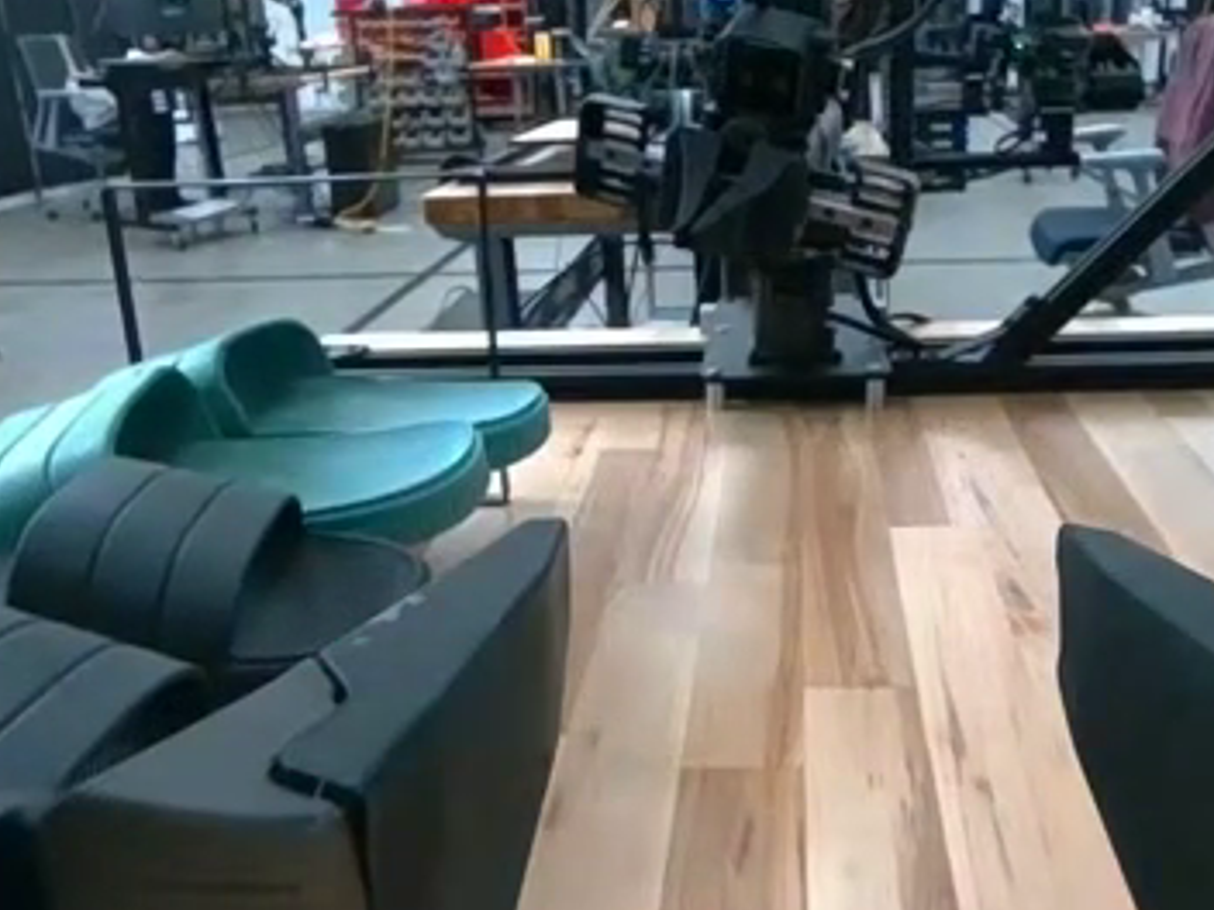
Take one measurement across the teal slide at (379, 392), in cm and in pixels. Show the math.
Actual size ≈ 17.0 cm
Opposite edges: (180, 369), (546, 412)
Size in pixels = √((546 − 180)² + (412 − 369)²) = 369 px
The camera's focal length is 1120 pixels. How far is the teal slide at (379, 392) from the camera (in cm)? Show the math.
Depth = focal length × actual size / size in pixels = 1120 × 17.0 / 369 = 51.6 cm
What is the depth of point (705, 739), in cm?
40.9
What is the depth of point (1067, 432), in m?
0.679
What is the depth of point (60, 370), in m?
3.631
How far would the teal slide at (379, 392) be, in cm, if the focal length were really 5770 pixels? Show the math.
Depth = focal length × actual size / size in pixels = 5770 × 17.0 / 369 = 265.8 cm
